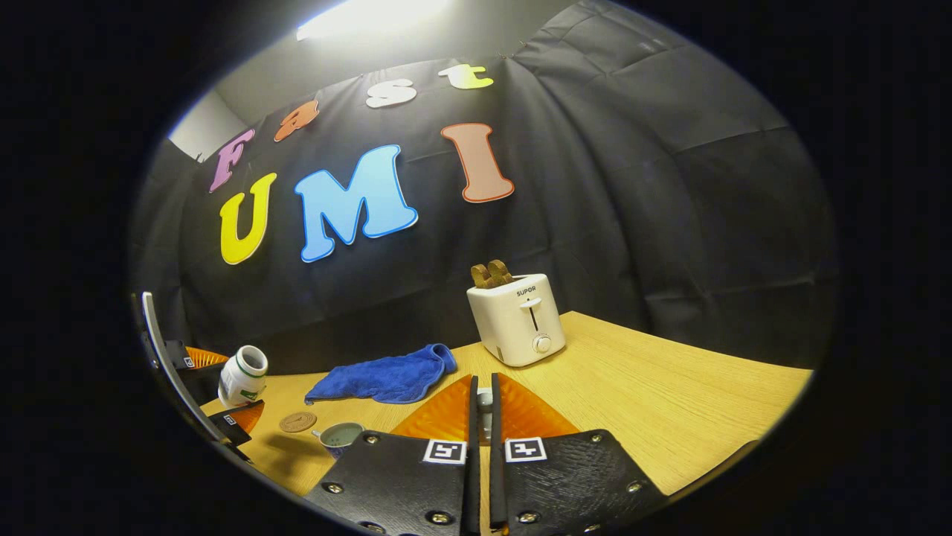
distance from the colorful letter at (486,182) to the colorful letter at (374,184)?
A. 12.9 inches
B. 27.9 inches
A

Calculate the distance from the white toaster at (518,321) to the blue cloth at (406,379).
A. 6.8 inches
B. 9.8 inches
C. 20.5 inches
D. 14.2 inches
B

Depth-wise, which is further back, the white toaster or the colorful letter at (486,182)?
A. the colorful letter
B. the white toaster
A

